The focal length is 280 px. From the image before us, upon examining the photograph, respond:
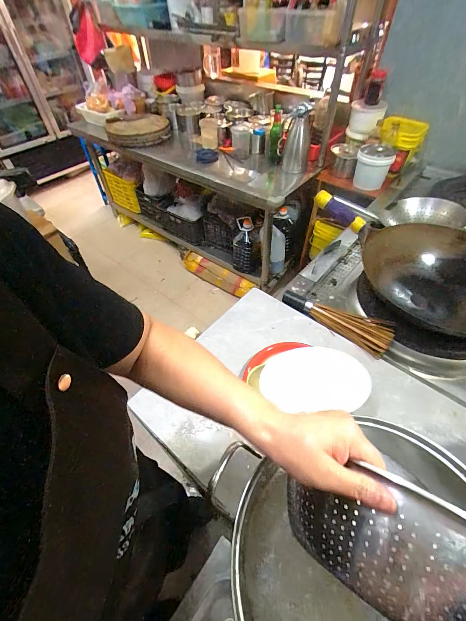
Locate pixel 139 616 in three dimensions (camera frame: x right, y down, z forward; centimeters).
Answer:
(-14.9, 48.9, 45.3)

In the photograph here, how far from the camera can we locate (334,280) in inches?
38.29

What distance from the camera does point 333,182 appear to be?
1358 mm

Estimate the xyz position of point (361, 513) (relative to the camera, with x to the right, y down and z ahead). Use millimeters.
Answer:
(112, 177, 247)

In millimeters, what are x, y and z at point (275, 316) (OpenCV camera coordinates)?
(120, 17, 806)

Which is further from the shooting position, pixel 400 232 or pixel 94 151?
pixel 94 151

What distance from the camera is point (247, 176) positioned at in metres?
1.394

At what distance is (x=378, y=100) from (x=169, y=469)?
5.086 feet

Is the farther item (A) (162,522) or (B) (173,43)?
(B) (173,43)

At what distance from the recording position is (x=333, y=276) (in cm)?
99.2

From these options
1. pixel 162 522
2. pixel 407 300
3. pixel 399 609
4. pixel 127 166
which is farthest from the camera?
pixel 127 166

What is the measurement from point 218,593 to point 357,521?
389 millimetres

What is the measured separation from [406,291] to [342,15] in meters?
0.907

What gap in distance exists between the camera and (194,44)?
155.6cm

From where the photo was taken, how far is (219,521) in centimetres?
52.9

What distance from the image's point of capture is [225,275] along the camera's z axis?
1872mm

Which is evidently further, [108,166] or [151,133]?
[108,166]

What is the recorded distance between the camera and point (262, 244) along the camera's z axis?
168.1 cm

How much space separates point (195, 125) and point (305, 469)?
1843 millimetres

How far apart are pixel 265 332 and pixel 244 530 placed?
1.462 ft

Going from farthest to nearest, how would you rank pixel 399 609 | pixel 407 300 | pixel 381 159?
pixel 381 159 > pixel 407 300 > pixel 399 609

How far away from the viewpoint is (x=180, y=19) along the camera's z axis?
1415mm

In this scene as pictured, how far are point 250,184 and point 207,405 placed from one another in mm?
1267
